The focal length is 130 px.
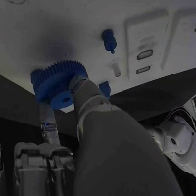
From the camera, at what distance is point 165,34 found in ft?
0.524

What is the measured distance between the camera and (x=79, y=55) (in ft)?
0.555

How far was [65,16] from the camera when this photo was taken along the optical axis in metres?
0.118

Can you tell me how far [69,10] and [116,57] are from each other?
0.310ft

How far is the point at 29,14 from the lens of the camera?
3.98 inches

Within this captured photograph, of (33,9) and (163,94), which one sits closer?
(33,9)

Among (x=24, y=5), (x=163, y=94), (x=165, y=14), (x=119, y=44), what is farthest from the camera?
(x=163, y=94)

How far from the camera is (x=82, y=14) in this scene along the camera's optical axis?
4.78 inches

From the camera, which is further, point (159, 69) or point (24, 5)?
point (159, 69)

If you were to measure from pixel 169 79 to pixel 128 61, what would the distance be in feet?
0.562

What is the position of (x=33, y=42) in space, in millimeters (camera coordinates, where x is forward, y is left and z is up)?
(127, 67, 50)

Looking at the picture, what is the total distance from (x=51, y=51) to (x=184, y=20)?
168mm

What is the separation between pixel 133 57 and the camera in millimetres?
188

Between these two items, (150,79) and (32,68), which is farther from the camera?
(150,79)

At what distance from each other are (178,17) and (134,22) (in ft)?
0.199

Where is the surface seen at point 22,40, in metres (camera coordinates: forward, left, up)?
(0.120, 0.076, 0.051)

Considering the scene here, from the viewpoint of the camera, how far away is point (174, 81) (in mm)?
323

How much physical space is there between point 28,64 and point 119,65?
133mm

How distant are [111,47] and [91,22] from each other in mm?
31

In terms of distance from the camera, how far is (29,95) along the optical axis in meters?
0.214

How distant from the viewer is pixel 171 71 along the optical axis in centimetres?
26.3

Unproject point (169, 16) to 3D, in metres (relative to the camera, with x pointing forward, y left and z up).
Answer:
(0.141, -0.087, 0.082)

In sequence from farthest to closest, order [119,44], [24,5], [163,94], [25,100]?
[163,94]
[25,100]
[119,44]
[24,5]
